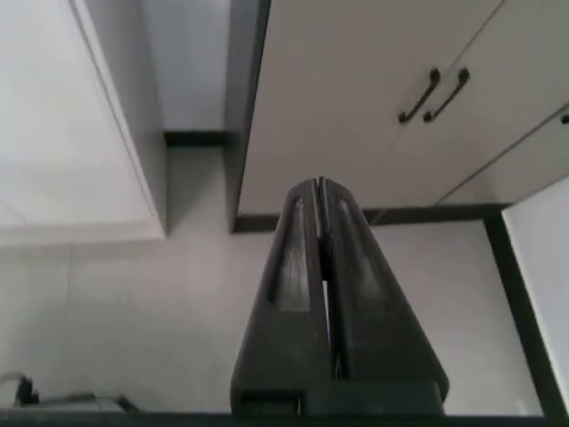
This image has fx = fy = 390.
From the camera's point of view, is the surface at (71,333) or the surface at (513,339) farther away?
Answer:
I think the surface at (513,339).
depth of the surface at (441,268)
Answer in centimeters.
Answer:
The surface at (441,268) sits about 129.6 cm away.
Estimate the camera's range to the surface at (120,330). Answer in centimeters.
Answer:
The camera is 103.4 cm from the surface at (120,330).
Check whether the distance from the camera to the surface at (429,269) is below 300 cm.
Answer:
yes
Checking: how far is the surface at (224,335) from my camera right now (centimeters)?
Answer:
I'd estimate 108.5 cm.
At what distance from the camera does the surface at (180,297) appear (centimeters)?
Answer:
About 109.0 cm.
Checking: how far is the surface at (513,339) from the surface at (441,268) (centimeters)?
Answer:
~34.4 cm
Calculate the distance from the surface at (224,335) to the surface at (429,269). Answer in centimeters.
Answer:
About 69.4 cm, straight-line.
